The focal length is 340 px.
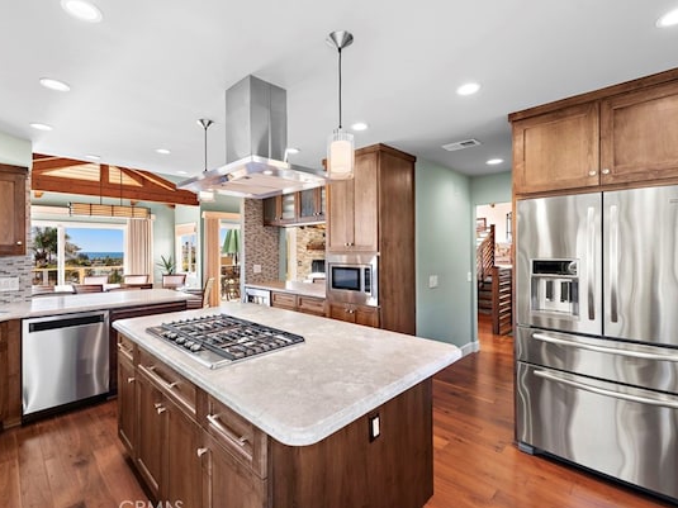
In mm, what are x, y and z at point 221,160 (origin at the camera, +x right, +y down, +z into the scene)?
(-1390, -1099, 3881)

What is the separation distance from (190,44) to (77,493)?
102 inches

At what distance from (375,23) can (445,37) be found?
371 millimetres

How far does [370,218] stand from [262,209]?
2490 millimetres

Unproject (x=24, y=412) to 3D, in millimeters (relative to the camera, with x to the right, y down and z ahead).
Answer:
(-2565, 1289, 2609)

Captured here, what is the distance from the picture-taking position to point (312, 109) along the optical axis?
98.7 inches

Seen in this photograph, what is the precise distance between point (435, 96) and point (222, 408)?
227cm

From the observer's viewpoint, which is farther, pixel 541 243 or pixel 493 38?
pixel 541 243

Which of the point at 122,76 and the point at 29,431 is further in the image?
the point at 29,431

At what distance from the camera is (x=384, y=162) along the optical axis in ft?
11.4

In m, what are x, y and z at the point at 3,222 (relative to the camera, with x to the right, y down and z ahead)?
(-2.98, -0.28, 2.79)

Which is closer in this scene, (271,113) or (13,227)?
(271,113)

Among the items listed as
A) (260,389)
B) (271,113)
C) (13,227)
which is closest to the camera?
(260,389)

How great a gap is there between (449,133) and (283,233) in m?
3.29

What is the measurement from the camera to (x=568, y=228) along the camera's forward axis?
7.64 feet

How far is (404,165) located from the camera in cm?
376

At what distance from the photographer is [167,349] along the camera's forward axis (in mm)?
1648

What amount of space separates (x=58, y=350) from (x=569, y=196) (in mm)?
4068

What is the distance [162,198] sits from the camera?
22.8ft

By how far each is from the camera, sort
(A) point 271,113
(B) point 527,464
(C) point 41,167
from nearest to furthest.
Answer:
(A) point 271,113 → (B) point 527,464 → (C) point 41,167

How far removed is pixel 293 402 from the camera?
114 centimetres

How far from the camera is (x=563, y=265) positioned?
2.35m

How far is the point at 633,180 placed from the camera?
2.15 m
